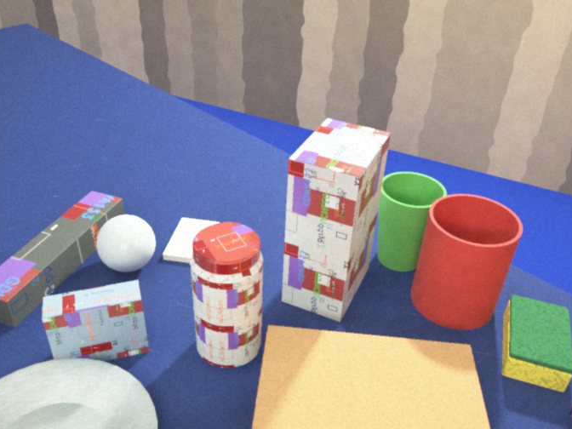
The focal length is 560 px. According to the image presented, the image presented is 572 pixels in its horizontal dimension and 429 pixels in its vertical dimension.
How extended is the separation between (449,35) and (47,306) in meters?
2.33

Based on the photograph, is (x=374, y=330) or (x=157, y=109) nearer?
(x=374, y=330)

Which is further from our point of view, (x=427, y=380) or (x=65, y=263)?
(x=65, y=263)

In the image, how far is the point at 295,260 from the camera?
55.8 centimetres

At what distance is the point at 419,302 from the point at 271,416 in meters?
0.23

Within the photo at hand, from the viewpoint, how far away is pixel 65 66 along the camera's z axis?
1.12 m

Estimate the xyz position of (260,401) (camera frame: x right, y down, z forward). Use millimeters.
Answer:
(-20, 151, 449)

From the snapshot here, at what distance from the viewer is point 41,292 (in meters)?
0.58

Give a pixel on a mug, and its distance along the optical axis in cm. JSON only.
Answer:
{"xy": [461, 267], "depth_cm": 53.2}

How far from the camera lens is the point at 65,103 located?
0.98m

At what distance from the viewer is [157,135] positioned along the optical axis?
896mm

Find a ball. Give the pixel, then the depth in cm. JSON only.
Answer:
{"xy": [125, 243], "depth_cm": 58.7}

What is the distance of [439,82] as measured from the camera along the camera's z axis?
2.57 meters

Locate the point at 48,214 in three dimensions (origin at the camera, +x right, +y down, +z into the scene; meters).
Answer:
(-0.304, 0.001, 0.709)

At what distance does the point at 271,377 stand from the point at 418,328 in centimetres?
18.4

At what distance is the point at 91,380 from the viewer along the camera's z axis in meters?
0.49

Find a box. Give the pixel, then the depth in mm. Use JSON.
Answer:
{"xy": [332, 215], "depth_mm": 509}

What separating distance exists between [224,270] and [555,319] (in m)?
0.33

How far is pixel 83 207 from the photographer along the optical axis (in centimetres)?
66.3

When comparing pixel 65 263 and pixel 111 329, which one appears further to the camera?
pixel 65 263
